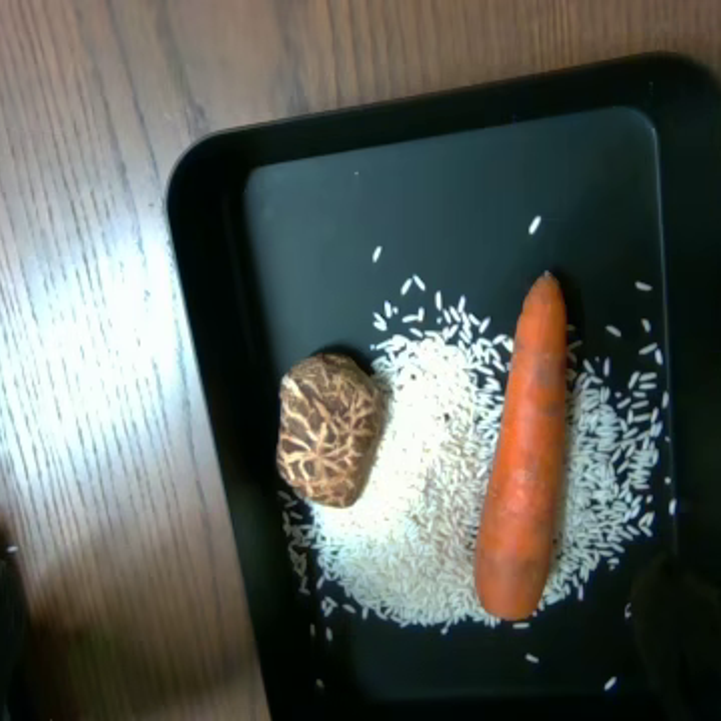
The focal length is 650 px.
[request] The carrot at column 517, row 517, left of the hand or right of it?
[reply] Right.
[request] Estimate how far from the lens the carrot at column 517, row 517 is.
[reply] 249 mm.
[request] Robot, how far up or down in your own frame do you need to shift to line up with the black tray at column 589, row 147?
[reply] Up by 39 mm.
[request] What is the forward (approach-axis) distance from the jaw tips to the black tray at column 589, row 147?
[reply] 177 mm.
[request] Left or right: where is the black tray at column 589, row 147 relative to the jaws?
[reply] Right.
